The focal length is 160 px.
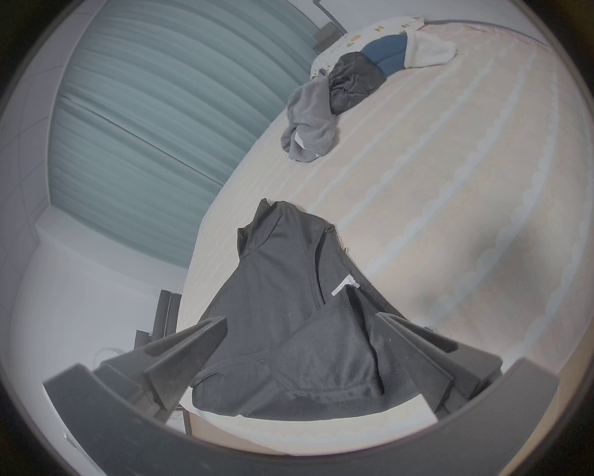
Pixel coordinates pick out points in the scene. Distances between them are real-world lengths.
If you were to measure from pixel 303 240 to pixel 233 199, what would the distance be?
2.129 feet

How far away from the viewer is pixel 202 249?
36.30 inches

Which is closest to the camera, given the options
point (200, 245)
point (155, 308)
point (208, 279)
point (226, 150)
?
point (208, 279)

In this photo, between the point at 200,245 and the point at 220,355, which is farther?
the point at 200,245

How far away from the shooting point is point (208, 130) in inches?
45.87

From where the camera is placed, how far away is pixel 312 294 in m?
0.206

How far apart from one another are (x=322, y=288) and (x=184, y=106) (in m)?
1.729

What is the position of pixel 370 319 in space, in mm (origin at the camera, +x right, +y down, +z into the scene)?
(74, 81, 142)

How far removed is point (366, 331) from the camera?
0.139 meters

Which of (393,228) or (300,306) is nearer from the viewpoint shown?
(393,228)

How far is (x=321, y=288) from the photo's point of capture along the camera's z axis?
0.662 ft

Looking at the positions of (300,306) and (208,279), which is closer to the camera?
(300,306)

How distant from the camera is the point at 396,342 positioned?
6.2cm

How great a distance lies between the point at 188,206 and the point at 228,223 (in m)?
1.382

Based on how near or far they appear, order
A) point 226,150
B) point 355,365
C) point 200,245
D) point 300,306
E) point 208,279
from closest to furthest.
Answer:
point 355,365 < point 300,306 < point 208,279 < point 200,245 < point 226,150

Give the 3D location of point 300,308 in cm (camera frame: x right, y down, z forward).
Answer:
(0.6, 9.6, 21.0)

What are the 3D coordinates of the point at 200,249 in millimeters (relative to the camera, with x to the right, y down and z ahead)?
(-646, 73, 985)

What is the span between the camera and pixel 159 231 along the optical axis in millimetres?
1734

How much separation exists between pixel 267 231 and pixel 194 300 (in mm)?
597

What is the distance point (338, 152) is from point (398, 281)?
0.858ft

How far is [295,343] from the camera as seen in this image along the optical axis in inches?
7.40

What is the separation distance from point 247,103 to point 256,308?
155.2 centimetres

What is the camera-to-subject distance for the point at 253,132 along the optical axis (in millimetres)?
1268
